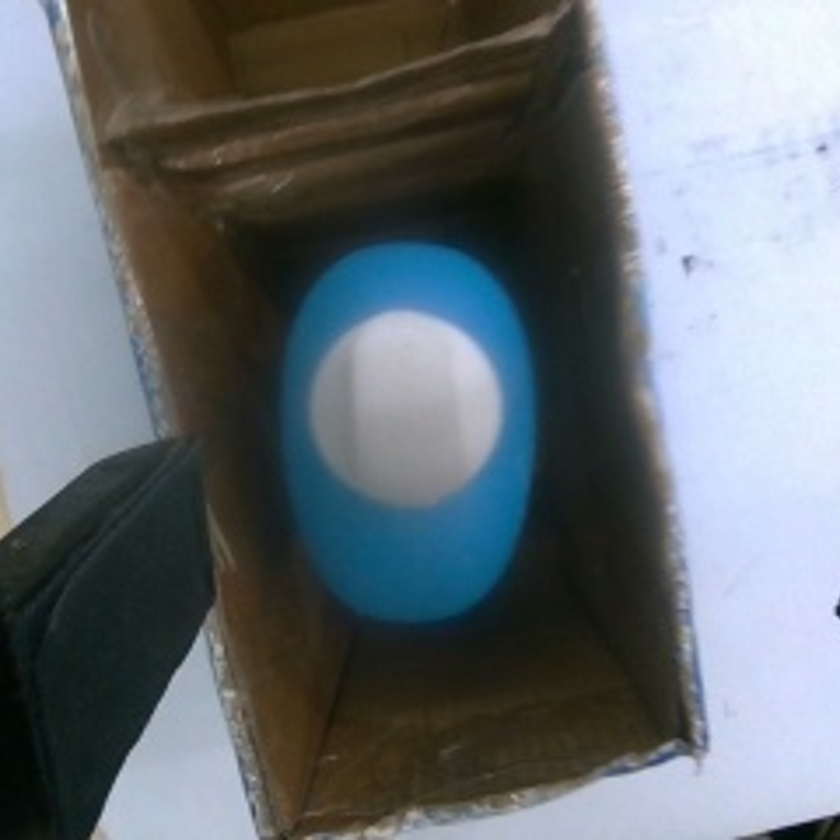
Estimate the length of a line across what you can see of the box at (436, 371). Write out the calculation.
Real size ~ 10.1 cm
Endpoints: (161, 429), (641, 329)
Apparent size = sqrt((641 - 161)**2 + (429 - 329)**2) = 490 px
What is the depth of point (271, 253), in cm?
28.2
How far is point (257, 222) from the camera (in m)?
0.241
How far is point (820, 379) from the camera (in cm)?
33.0
